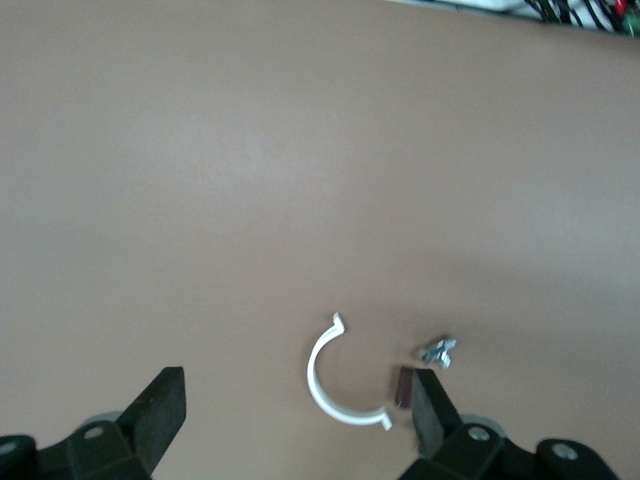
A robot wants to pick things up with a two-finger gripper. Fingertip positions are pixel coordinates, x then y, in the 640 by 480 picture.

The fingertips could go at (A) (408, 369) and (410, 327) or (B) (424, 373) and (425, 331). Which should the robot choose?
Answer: B

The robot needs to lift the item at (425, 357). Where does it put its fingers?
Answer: [[415, 359], [460, 337]]

